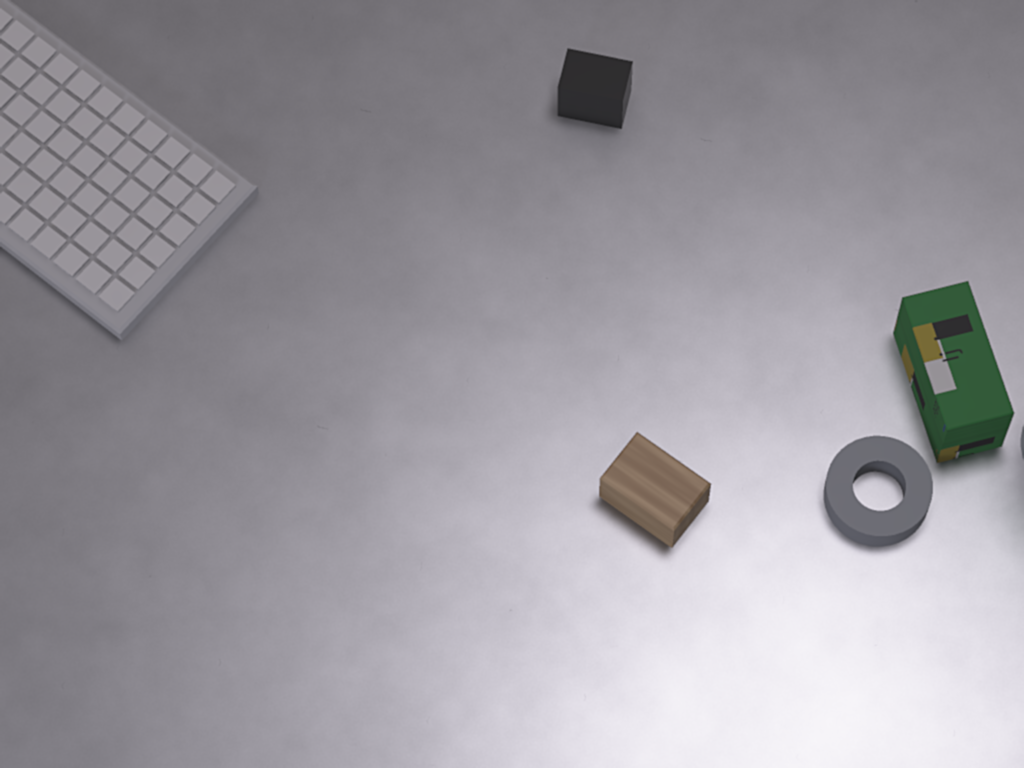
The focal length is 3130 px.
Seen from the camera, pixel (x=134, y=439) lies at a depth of 1.92 m.
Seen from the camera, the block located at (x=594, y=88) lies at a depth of 1.96 m.
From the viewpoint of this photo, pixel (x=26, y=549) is 1.90 m away.
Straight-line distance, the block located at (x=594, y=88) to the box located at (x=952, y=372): 0.29 m.
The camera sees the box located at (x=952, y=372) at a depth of 1.87 m.
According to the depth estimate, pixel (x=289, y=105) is 2.01 m from the camera.
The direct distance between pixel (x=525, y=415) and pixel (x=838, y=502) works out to 0.20 m.
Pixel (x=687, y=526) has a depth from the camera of 1.89 m.
